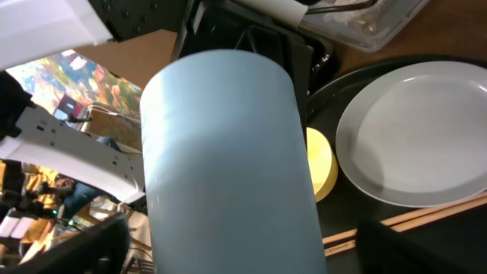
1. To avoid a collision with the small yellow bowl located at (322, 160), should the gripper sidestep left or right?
left
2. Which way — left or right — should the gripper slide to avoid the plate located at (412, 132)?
left
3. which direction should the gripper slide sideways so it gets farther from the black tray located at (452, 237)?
left
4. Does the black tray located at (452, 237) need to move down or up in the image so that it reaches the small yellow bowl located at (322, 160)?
up
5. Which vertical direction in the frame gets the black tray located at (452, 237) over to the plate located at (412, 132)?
up
